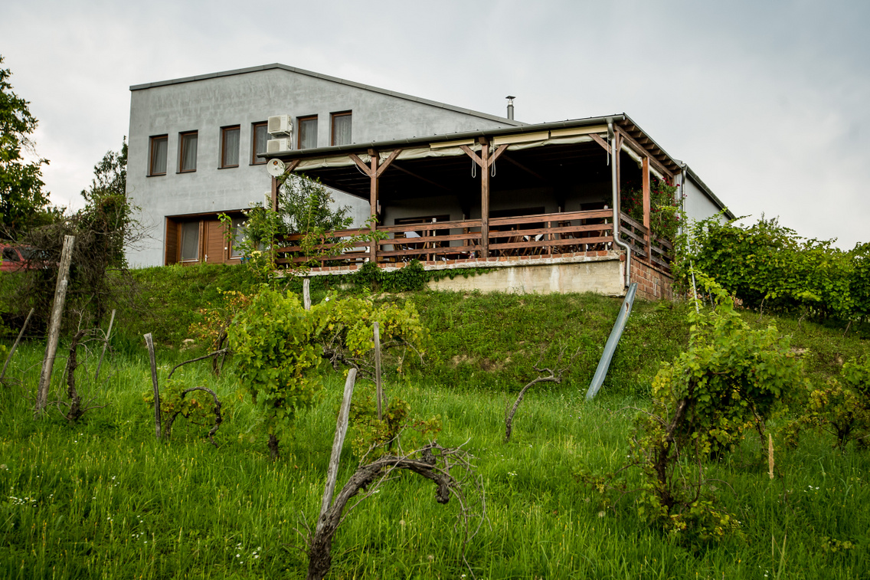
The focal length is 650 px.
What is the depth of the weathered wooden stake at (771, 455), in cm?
498.4
